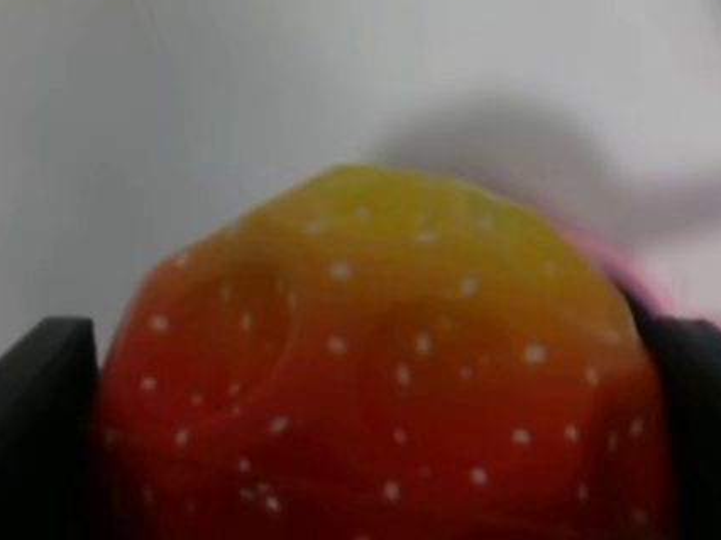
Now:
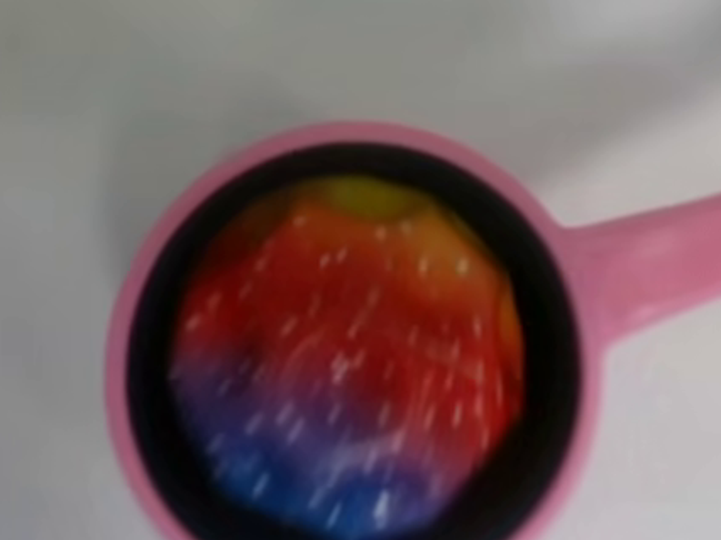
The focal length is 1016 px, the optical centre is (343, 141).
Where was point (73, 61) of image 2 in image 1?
[304, 147]
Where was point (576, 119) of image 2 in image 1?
[654, 238]
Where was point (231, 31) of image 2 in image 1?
[418, 141]
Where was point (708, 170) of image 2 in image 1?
out of view
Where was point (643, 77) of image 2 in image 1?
[709, 215]
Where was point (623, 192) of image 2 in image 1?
[676, 293]
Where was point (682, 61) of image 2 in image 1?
out of view
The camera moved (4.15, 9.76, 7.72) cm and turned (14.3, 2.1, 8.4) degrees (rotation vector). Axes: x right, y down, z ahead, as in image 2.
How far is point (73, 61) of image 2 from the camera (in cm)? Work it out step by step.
Match in image 1: (304, 147)
Lens distortion: small
With the camera's turn undone = (304, 147) rotated by (-14.3, -2.1, -8.4) degrees = (285, 415)
Disparity in y = 415 - 61 = 354 px
Pixels from centre = 415 - 141 = 274 px
Depth = (focal length * move down - pixels from centre * move ahead) / disparity = (1016 * 9.76 - 274 * 7.72) / 354 = (9916.16 - 2115.28) / 354 = 7800.88 / 354 = 22.0 cm
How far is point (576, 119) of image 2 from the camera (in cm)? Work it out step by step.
Match in image 1: (654, 238)
Lens distortion: small
With the camera's turn undone = (654, 238) rotated by (-14.3, -2.1, -8.4) degrees = (659, 455)
Disparity in y = 455 - 119 = 336 px
Pixels from centre = 455 - 141 = 314 px
Depth = (focal length * move down - pixels from centre * move ahead) / disparity = (1016 * 9.76 - 314 * 7.72) / 336 = (9916.16 - 2424.08) / 336 = 7492.08 / 336 = 22.3 cm
